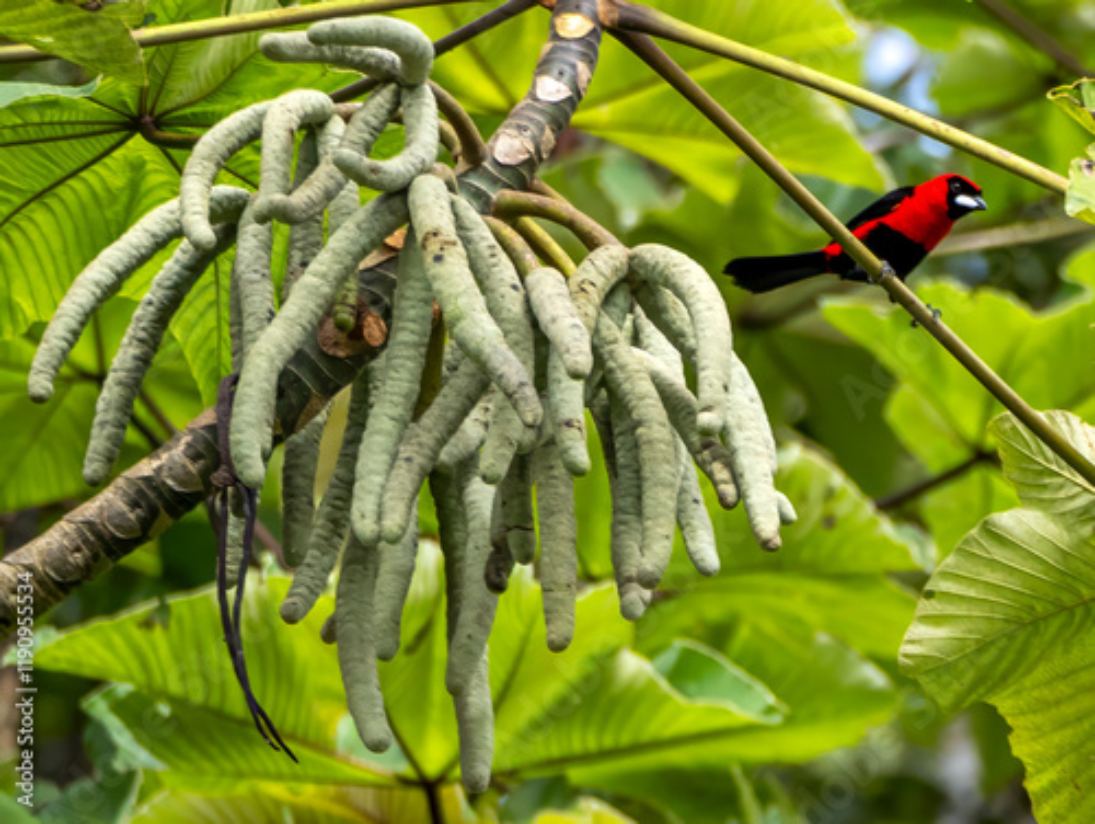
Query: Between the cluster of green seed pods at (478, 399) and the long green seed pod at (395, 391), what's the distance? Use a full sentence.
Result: The cluster of green seed pods at (478, 399) and the long green seed pod at (395, 391) sit about 52 mm from each other.
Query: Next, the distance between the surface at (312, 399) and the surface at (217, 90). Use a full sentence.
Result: In the real scene, the surface at (312, 399) and the surface at (217, 90) are separated by 399 mm, point to point.
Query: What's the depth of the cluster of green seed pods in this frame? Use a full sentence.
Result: The range from the camera to the cluster of green seed pods is 1123 mm.
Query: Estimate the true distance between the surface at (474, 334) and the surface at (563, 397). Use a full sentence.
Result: In the real scene, the surface at (474, 334) and the surface at (563, 397) are separated by 61 mm, point to point.
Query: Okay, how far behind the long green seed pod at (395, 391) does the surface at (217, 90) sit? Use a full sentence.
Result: Compared with the long green seed pod at (395, 391), the surface at (217, 90) is farther from the lens by 420 mm.
